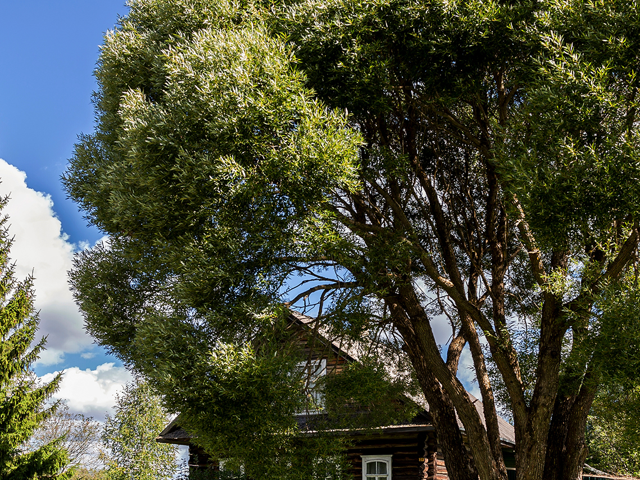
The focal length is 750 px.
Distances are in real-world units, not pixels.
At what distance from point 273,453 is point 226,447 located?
1084 mm

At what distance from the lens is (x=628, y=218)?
1081 centimetres

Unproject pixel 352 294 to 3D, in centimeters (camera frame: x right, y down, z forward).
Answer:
(61, 103, 1385)

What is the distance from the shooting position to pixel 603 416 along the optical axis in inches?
584

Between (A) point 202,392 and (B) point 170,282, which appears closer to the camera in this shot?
(A) point 202,392

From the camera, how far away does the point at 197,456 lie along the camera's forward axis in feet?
82.8

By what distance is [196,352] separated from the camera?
12063 mm

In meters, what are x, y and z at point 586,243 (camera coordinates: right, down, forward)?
(4.05, 0.05, 11.21)

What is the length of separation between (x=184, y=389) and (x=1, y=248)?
1244 centimetres

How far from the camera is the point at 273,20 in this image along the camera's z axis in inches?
486

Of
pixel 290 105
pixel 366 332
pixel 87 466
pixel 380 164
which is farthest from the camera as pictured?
pixel 87 466

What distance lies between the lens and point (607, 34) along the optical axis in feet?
33.7

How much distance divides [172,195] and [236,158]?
61.2 inches

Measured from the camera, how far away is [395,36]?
1172 centimetres

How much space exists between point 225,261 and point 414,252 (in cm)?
348

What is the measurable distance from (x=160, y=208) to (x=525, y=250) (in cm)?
722

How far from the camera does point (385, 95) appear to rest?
12554 millimetres

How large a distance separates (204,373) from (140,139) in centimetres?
396

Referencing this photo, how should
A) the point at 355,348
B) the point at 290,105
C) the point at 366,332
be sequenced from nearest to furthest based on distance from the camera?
the point at 290,105
the point at 366,332
the point at 355,348

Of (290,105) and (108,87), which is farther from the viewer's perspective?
(108,87)

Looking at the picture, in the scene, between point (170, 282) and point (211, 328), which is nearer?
point (211, 328)

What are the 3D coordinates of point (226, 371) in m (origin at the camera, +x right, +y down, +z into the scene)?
(-1.44, 2.05, 11.58)

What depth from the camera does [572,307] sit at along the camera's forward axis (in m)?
12.2
